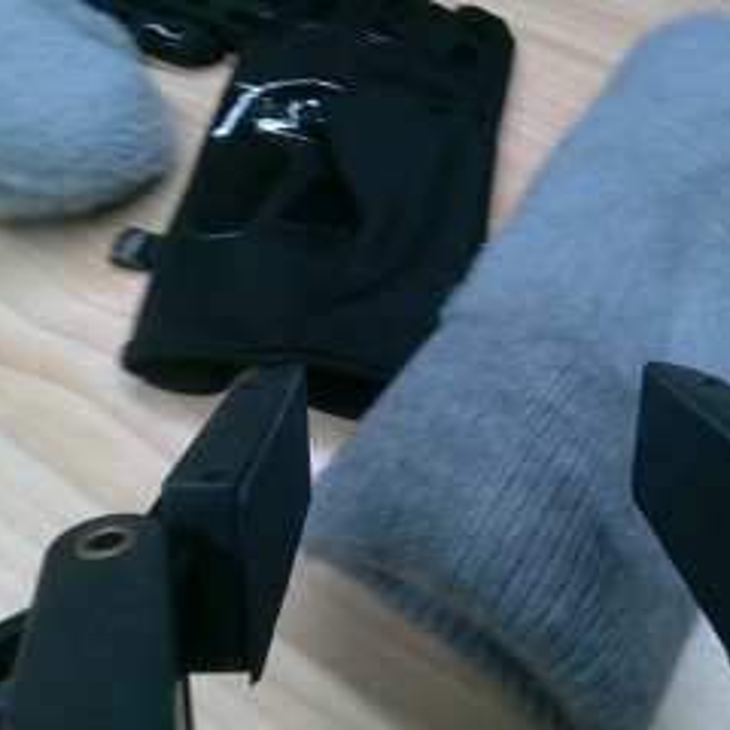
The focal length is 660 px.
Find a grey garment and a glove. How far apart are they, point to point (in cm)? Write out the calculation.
Grey garment: at (673, 257), depth ≈ 17.6 cm
Glove: at (311, 253), depth ≈ 18.8 cm
Difference in the image plane ≈ 9.8 cm
Depth difference = 18.8 − 17.6 = 1.2 cm
Total distance = √(difference in the image plane² + depth difference²) = √(9.8² + 1.2²) = 9.9 cm
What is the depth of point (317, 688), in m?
0.141
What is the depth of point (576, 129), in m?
0.203
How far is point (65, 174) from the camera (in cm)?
18.9
